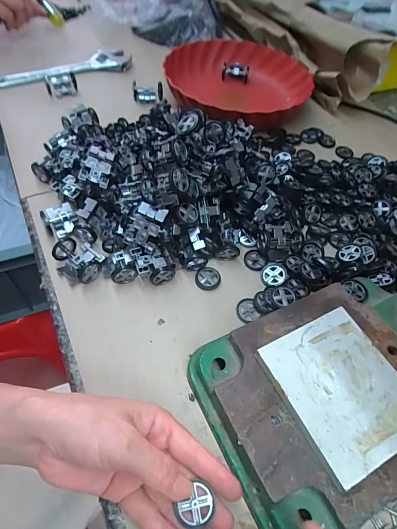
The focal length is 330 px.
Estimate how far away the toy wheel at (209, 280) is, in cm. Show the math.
Edge pixels: (194, 278), (221, 278)
Physical span ≈ 2.9 cm
Span in pixels = 221 - 194 = 27 px
Distance = focal length · physical span / span in pixels = 330 · 2.9 / 27 = 35.4 cm
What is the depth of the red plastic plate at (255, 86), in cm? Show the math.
Edge pixels: (164, 58), (311, 95)
Physical span ≈ 26.3 cm
Span in pixels = √((311 - 164)² + (95 - 58)²) = 152 px
Distance = focal length · physical span / span in pixels = 330 · 26.3 / 152 = 57.1 cm
